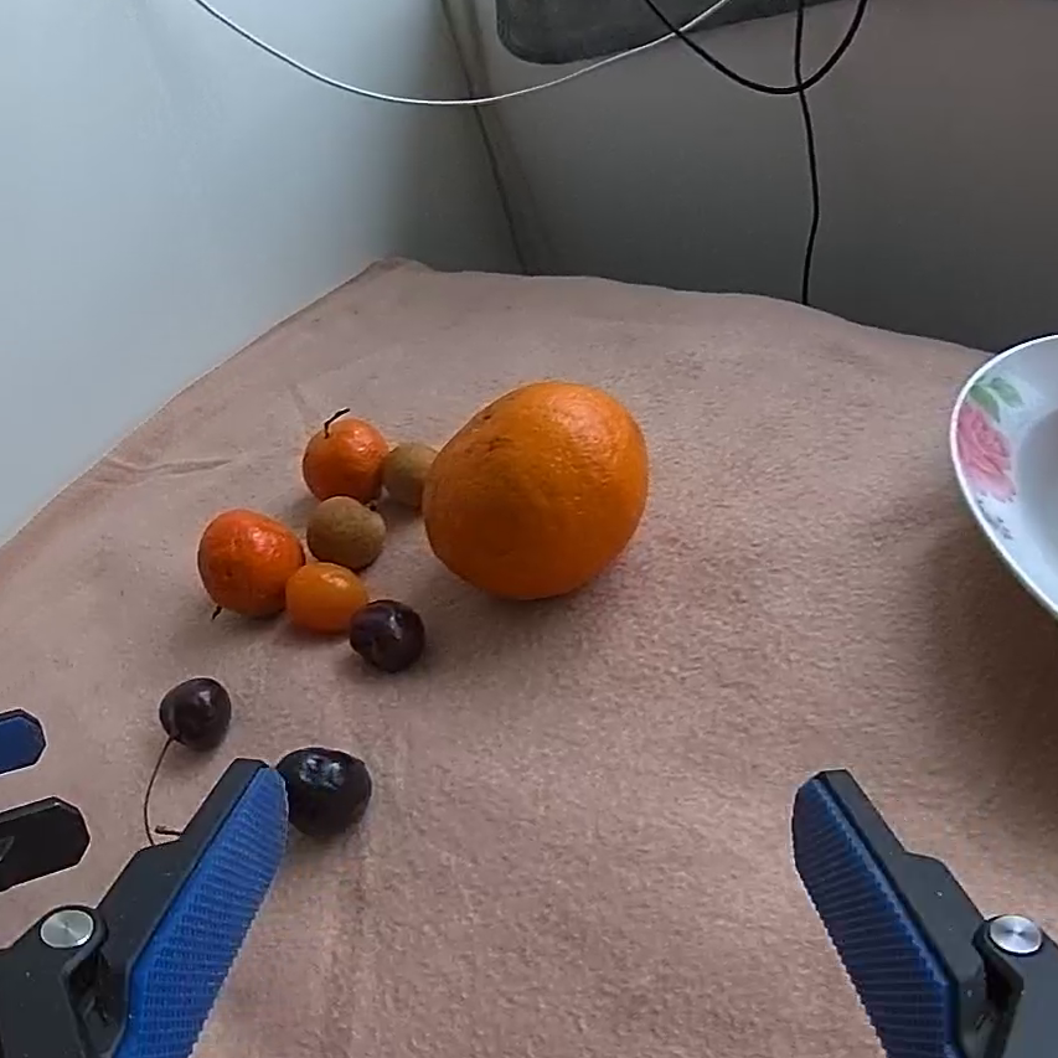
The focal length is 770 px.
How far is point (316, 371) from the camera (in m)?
0.41
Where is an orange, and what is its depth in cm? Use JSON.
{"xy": [537, 491], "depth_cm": 20.7}
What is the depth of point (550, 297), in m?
0.40
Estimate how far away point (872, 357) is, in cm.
29.4
